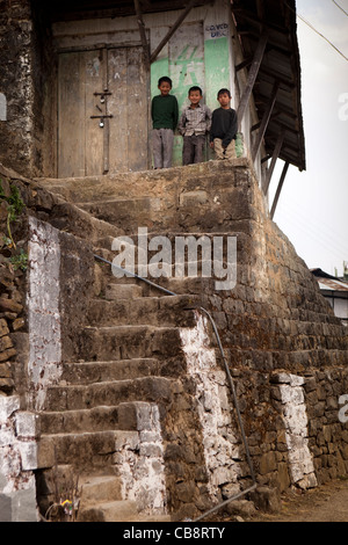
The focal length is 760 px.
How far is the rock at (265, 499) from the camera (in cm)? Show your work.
Edge pixels: (250, 498), (280, 498)
Physical span ≈ 26.5 cm
Span in the image = 280 - 250 = 30 px
Distance = focal length · physical span / span in the image = 760 · 26.5 / 30 = 671.3 cm
